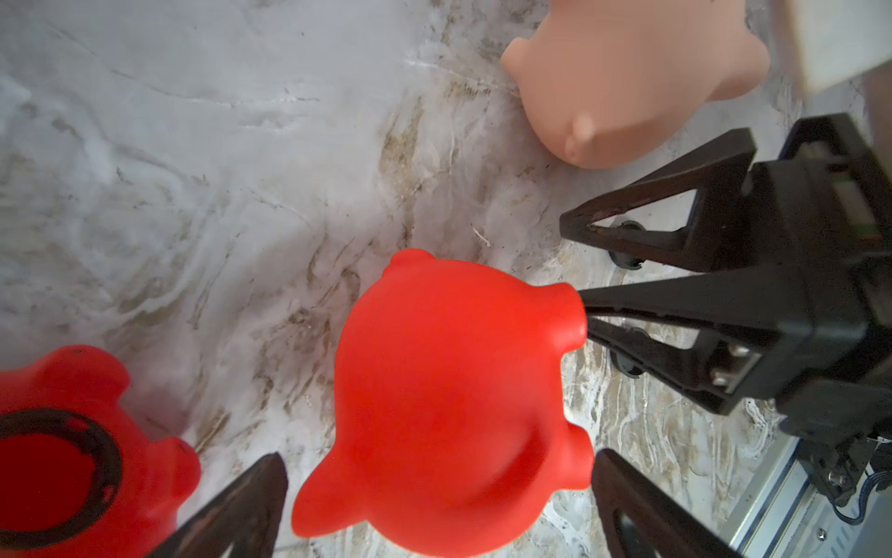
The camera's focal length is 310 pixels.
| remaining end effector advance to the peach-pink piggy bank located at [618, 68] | 117 mm |
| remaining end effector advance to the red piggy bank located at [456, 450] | 7 mm |
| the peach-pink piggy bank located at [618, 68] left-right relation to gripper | Right |
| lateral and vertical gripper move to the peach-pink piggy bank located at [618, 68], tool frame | Right: 85 mm and up: 109 mm |
